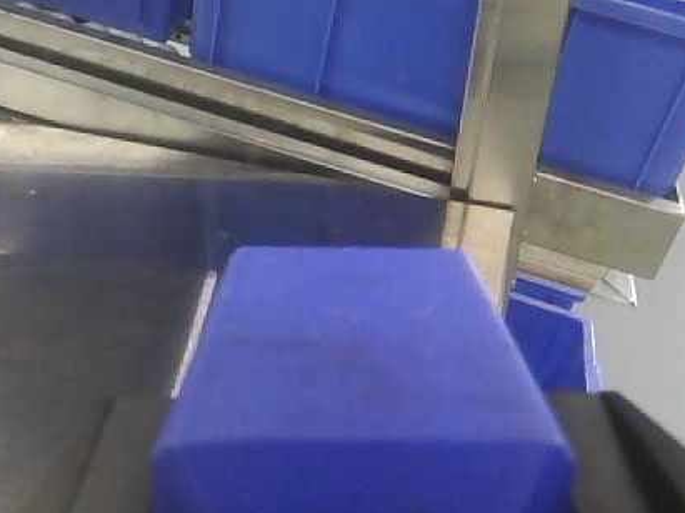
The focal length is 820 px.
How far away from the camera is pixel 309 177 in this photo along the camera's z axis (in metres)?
0.678

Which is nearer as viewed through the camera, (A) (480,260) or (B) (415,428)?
(B) (415,428)

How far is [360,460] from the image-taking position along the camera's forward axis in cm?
7.7

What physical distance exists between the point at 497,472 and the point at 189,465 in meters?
0.029

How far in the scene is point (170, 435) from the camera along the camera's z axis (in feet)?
0.262

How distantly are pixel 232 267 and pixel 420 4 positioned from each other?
0.577 meters

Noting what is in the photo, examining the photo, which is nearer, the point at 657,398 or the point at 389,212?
the point at 389,212

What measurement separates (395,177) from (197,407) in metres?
0.610

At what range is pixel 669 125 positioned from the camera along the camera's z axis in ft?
2.127

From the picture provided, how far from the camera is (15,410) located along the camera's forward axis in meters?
0.420

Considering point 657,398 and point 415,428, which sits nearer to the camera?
point 415,428

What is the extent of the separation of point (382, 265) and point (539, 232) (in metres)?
0.602

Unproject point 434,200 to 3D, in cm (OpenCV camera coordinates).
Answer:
(7.4, -4.6, 66.4)

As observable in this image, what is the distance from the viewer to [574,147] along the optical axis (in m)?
0.675

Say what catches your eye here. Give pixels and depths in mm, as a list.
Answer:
- smaller blue bin (557, 337): 1166 mm

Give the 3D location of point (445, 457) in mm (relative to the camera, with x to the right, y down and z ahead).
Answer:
(10, 19, 78)

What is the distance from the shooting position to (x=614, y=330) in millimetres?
1801

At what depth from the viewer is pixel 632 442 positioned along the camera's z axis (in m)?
0.098
